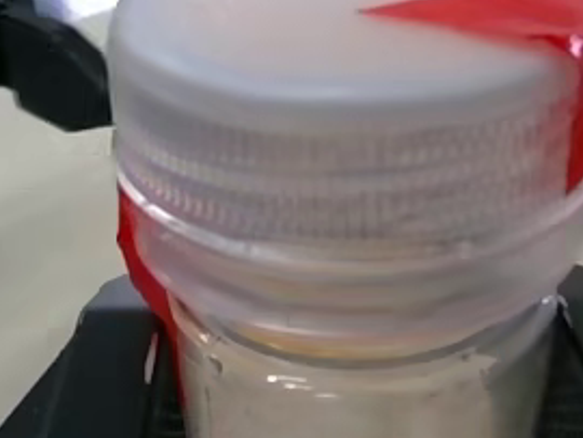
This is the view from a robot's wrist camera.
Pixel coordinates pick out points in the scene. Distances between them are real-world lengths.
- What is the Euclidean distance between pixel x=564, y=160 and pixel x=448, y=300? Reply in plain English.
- About 1.3 cm, straight-line.
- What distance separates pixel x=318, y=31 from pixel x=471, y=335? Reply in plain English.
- ~2.6 cm
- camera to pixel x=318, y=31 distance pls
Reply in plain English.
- Roughly 6.3 cm.
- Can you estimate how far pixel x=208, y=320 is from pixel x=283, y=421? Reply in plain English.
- approx 1.1 cm
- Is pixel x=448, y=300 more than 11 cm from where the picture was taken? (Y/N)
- N
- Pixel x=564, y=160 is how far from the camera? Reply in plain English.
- That's 6.1 cm.
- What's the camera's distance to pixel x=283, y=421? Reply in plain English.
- Its depth is about 7.0 cm.
